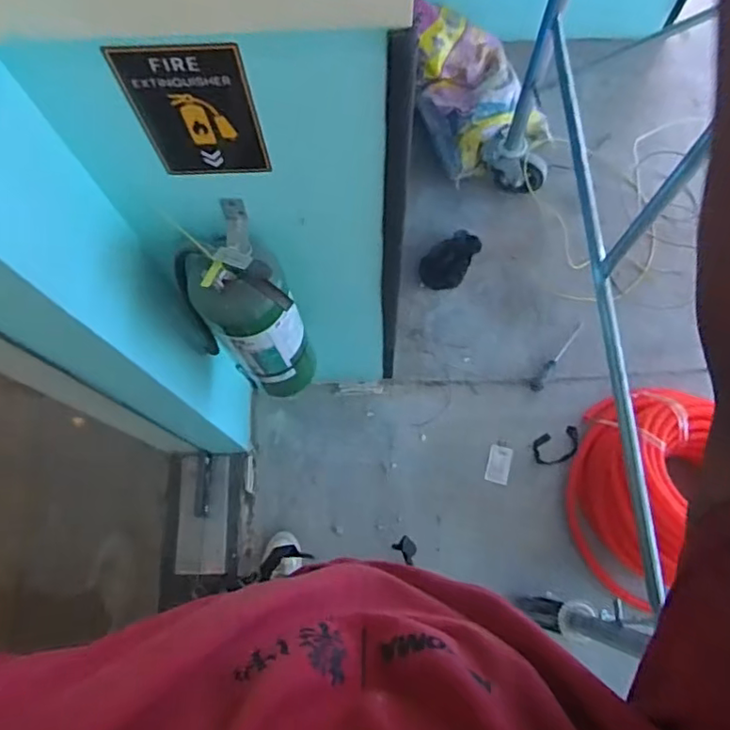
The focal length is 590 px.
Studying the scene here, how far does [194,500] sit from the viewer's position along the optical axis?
4.733 feet

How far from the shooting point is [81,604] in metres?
1.328

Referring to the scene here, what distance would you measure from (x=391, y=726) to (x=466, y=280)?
1.449 m

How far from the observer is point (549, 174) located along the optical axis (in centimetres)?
161.4

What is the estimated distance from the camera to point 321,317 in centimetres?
149.4

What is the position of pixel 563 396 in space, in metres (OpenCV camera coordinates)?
(0.504, 0.080, 1.492)

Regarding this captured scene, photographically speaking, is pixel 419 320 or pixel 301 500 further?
pixel 419 320

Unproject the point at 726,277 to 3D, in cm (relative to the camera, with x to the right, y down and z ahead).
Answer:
(14.9, -3.6, 24.4)

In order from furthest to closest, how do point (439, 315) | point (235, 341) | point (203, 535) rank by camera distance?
point (439, 315)
point (203, 535)
point (235, 341)

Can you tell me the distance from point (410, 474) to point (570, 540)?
0.400 m

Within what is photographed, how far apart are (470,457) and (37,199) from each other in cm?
113.3

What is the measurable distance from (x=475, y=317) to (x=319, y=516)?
0.660 m

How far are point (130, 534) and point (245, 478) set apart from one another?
297 mm

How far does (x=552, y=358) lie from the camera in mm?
1536

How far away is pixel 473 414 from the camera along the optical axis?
4.941 ft

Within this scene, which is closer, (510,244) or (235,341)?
(235,341)

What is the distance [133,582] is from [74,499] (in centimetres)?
26.5

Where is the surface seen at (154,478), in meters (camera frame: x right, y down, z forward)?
(-0.524, 0.283, 1.470)

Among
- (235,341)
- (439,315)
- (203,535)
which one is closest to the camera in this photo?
(235,341)

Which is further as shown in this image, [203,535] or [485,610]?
[203,535]

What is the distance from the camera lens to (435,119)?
5.338 ft

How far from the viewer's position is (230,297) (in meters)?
0.807

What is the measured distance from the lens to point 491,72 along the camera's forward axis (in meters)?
1.658
